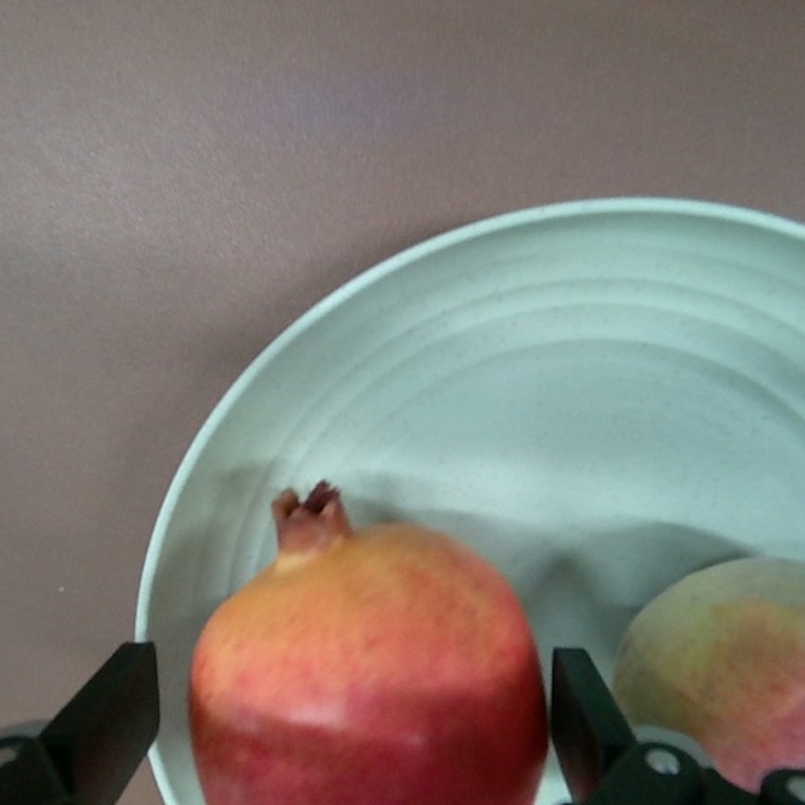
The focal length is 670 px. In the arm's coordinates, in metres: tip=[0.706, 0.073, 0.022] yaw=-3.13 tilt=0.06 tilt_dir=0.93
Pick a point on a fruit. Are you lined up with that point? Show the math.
Fruit: at (366, 684)
Spot straight below the gripper: (360, 662)
Gap right in the picture ≈ 0.005 m
Gap up in the picture ≈ 0.018 m (measured parallel to the ground, though from here the point appears below the landing spot)
Picture right, in the arm's axes = (cos(yaw), sin(yaw)) = (cos(-3.13), sin(-3.13)) = (-1.000, -0.012)
Picture up, in the arm's axes = (-sin(yaw), cos(yaw)) = (0.012, -1.000)
Move = gap right × picture right + gap up × picture up = 0.005 × (-1.000, -0.012) + 0.018 × (0.012, -1.000) = (-0.005, -0.018) m
Target = tip + move = (0.706, 0.073) + (-0.005, -0.018) = (0.701, 0.055) m
Length of the move = √((-0.005)² + (-0.018)²) = 0.019 m
Lined up (within 0.02 m)? 0.019 < 0.02, so yes
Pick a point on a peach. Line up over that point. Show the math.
Peach: at (781, 676)
Spot straight below the gripper: (360, 662)
Gap right in the picture ≈ 0.081 m
Gap up in the picture ≈ 0.018 m (measured parallel to the ground, though from here the point appears below the landing spot)
Picture right, in the arm's axes = (cos(yaw), sin(yaw)) = (cos(-3.13), sin(-3.13)) = (-1.000, -0.012)
Picture up, in the arm's axes = (-sin(yaw), cos(yaw)) = (0.012, -1.000)
Move = gap right × picture right + gap up × picture up = 0.081 × (-1.000, -0.012) + 0.018 × (0.012, -1.000) = (-0.081, -0.019) m
Target = tip + move = (0.706, 0.073) + (-0.081, -0.019) = (0.625, 0.054) m
Length of the move = √((-0.081)² + (-0.019)²) = 0.083 m
Already lined up (within 0.02 m)? 0.083 ≥ 0.02, so no
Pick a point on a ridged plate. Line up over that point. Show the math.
Ridged plate: at (625, 383)
Spot straight below the gripper: (360, 662)
Gap right in the picture ≈ 0.066 m
Gap up in the picture ≈ 0.066 m
Picture right, in the arm's axes = (cos(yaw), sin(yaw)) = (cos(-3.13), sin(-3.13)) = (-1.000, -0.012)
Picture up, in the arm's axes = (-sin(yaw), cos(yaw)) = (0.012, -1.000)
Move = gap right × picture right + gap up × picture up = 0.066 × (-1.000, -0.012) + 0.066 × (0.012, -1.000) = (-0.065, -0.067) m
Target = tip + move = (0.706, 0.073) + (-0.065, -0.067) = (0.641, 0.006) m
Length of the move = √((-0.065)² + (-0.067)²) = 0.093 m
Already lined up (within 0.02 m)? 0.093 ≥ 0.02, so no
